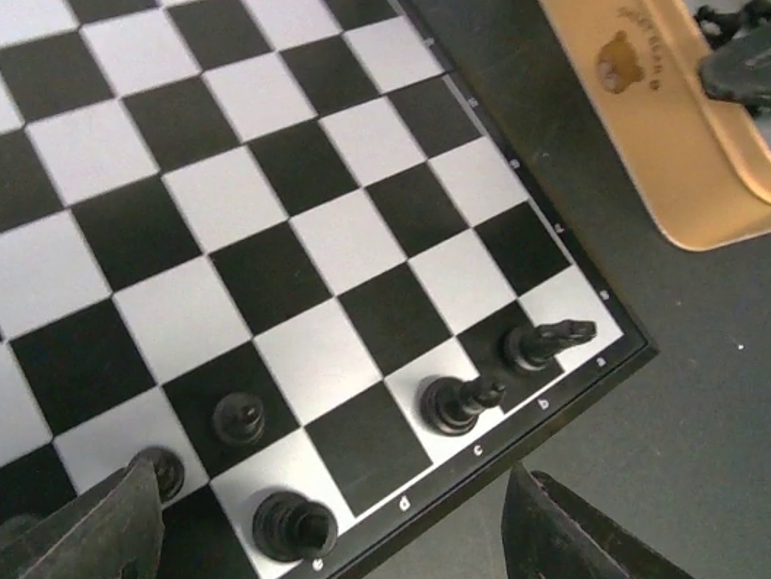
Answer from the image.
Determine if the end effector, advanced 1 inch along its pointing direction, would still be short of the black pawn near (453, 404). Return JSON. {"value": true}
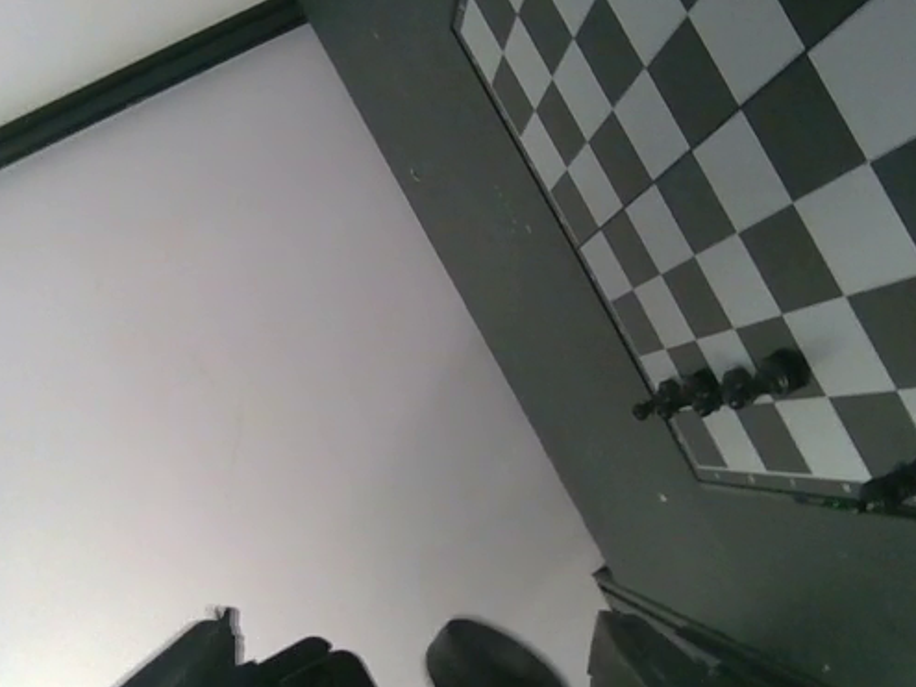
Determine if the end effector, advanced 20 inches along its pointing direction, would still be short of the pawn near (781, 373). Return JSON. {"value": false}
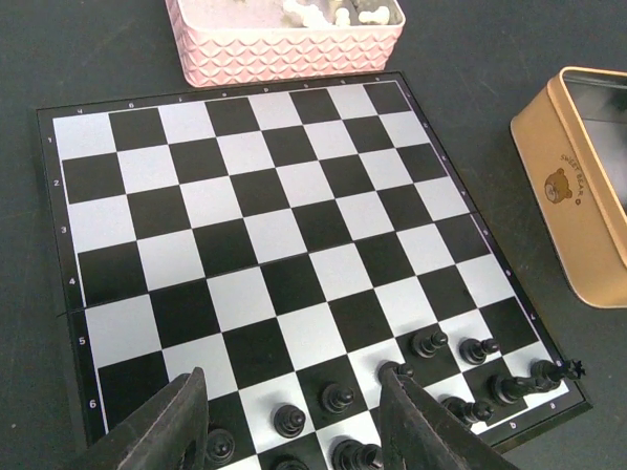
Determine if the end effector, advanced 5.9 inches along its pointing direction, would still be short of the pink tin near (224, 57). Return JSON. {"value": true}
